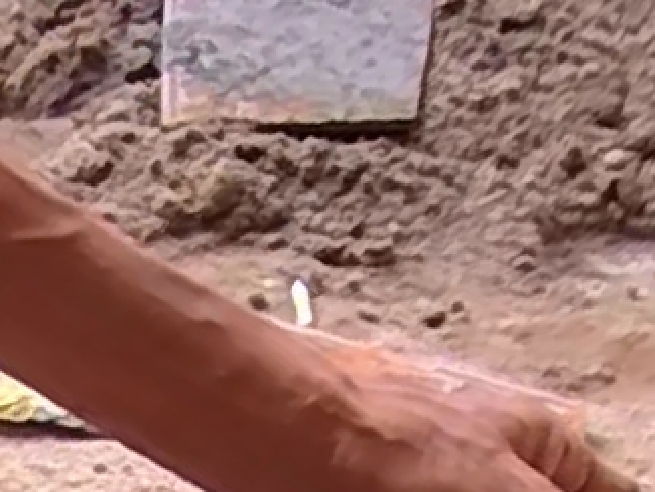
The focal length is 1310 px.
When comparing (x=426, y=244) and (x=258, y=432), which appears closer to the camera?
(x=258, y=432)

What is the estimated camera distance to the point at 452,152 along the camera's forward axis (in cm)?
88.8

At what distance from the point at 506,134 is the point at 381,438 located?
517mm

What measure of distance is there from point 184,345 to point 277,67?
0.523m

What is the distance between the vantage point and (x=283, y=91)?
2.928ft

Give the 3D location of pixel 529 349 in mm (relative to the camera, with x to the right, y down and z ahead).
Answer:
(115, 59, 763)

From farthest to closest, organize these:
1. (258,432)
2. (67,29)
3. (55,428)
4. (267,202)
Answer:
1. (67,29)
2. (267,202)
3. (55,428)
4. (258,432)

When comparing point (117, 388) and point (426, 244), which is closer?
point (117, 388)

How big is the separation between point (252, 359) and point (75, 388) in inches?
2.42

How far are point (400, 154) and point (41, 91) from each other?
268 millimetres

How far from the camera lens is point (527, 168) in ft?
2.939

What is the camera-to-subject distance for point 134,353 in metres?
0.414

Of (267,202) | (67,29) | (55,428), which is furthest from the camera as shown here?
(67,29)

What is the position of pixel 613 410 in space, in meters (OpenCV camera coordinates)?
(0.155, 0.090, 0.731)

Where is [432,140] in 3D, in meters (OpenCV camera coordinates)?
(0.070, -0.071, 0.887)

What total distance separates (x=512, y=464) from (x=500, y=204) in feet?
1.478

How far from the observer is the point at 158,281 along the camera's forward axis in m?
0.415

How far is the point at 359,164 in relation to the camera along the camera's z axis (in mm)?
852

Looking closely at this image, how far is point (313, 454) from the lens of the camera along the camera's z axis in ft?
1.367

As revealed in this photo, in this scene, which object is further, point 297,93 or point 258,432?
point 297,93

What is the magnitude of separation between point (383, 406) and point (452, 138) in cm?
48.6

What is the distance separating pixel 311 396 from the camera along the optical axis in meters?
0.414

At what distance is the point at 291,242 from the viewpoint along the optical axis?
2.705 feet
